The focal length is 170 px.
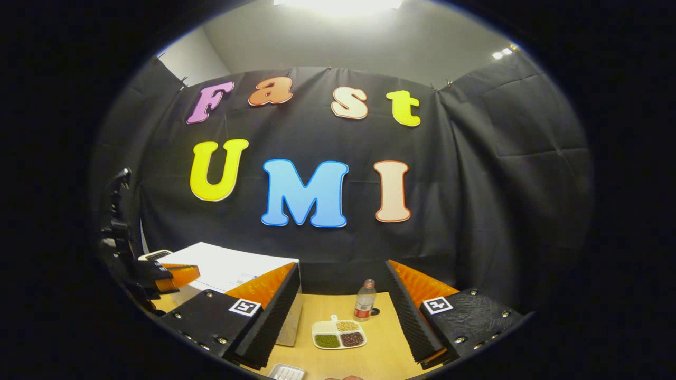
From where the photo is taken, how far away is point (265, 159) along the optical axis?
634 mm

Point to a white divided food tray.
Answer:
[339,334]

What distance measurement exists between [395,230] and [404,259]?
0.553ft

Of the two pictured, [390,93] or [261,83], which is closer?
[261,83]

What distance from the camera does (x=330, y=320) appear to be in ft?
1.354

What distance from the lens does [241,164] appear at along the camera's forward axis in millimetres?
601

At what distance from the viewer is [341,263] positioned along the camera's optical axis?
0.653 m

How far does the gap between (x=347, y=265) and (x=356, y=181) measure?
15.91 inches

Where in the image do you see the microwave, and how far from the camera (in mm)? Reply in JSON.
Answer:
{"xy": [227, 266], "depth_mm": 355}

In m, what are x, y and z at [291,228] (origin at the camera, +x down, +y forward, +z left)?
(0.159, 0.650, 0.190)

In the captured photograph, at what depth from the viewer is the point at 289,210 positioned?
65.6cm

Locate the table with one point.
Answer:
(380, 353)

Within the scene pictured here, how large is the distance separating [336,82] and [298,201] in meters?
0.698

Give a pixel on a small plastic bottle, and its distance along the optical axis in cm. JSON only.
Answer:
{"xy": [364, 300], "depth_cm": 40.9}

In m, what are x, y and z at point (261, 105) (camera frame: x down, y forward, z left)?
(-0.452, 0.611, 0.354)

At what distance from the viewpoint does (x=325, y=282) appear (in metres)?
0.630

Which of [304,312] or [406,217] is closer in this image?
[304,312]

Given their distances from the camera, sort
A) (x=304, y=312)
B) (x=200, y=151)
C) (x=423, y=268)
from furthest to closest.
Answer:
(x=423, y=268) → (x=200, y=151) → (x=304, y=312)

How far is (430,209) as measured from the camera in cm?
71.2

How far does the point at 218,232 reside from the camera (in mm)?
575

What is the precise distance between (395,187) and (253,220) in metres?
0.622
